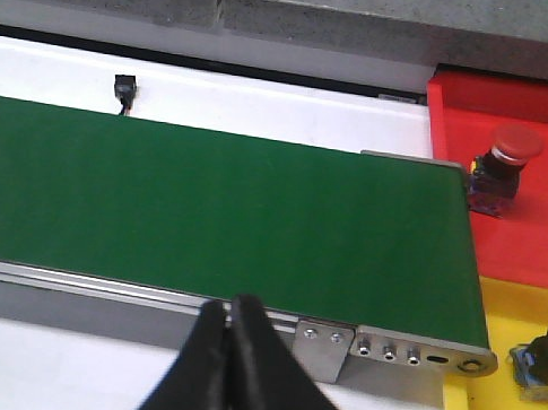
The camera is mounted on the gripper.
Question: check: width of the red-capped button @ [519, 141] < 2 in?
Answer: Yes.

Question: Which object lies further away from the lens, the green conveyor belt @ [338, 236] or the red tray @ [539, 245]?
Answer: The red tray.

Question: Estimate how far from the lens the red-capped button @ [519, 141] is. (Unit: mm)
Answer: 429 mm.

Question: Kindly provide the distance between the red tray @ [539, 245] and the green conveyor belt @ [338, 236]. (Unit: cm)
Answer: 20.3 cm.

